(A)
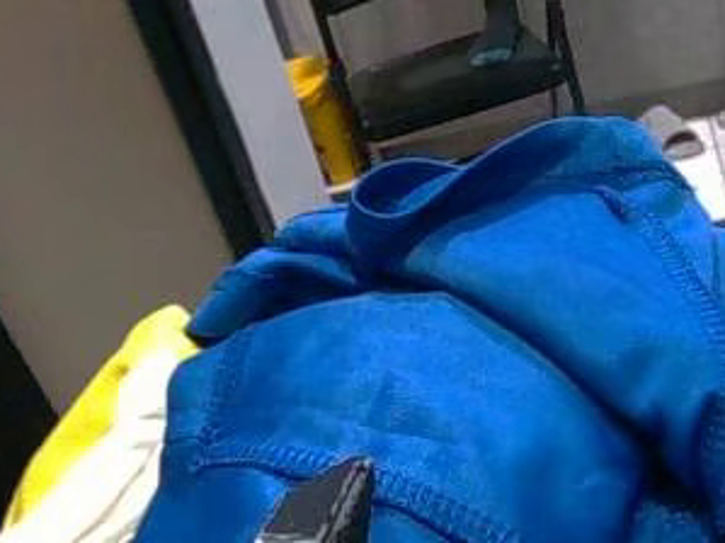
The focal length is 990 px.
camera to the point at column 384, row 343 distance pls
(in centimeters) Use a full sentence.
From where the picture was taken, the point at column 384, row 343 is about 22.1 centimeters away.

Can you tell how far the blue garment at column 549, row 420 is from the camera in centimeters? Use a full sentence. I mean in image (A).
The blue garment at column 549, row 420 is at a depth of 19.6 centimeters.

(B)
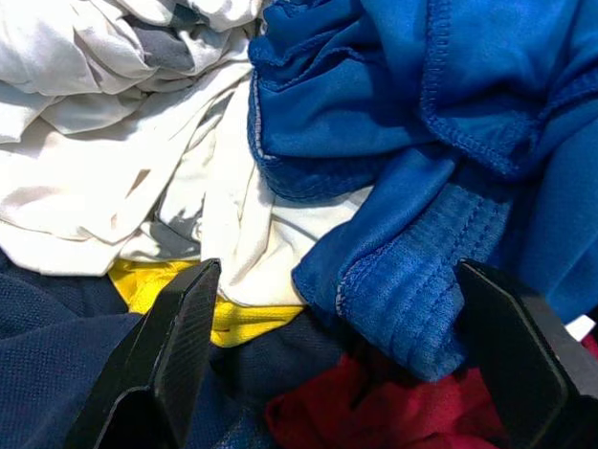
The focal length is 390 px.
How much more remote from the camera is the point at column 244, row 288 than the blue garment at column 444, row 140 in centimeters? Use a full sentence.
From the camera, the point at column 244, row 288 is more distant than the blue garment at column 444, row 140 by 3.9 centimeters.

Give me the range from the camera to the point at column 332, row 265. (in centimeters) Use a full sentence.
The estimated depth of the point at column 332, row 265 from the camera is 13.4 centimeters.

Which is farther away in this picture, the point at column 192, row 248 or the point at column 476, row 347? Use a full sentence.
Given the point at column 192, row 248 and the point at column 476, row 347, the farther one from the lens is the point at column 192, row 248.

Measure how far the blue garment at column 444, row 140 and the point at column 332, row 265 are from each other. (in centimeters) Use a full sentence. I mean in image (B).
From the blue garment at column 444, row 140 to the point at column 332, row 265 it is 5.6 centimeters.

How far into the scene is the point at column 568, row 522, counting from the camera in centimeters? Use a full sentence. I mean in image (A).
The depth at the point at column 568, row 522 is 18.2 centimeters.

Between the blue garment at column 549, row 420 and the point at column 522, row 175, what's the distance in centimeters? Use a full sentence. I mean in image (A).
Taking depth into account, the blue garment at column 549, row 420 and the point at column 522, row 175 are 8.2 centimeters apart.

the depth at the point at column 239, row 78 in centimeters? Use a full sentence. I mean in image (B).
The depth at the point at column 239, row 78 is 21.0 centimeters.

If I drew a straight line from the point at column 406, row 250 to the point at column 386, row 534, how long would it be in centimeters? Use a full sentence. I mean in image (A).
The segment joining the point at column 406, row 250 and the point at column 386, row 534 has a length of 8.5 centimeters.

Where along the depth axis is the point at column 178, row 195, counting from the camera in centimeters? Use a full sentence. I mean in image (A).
In camera coordinates, the point at column 178, row 195 has a depth of 108.1 centimeters.

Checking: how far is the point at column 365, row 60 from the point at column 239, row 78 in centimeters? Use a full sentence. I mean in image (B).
A straight line from the point at column 365, row 60 to the point at column 239, row 78 would be 9.6 centimeters long.

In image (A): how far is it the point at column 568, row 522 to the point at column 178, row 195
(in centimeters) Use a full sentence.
The distance from the point at column 568, row 522 to the point at column 178, row 195 is 93.8 centimeters.

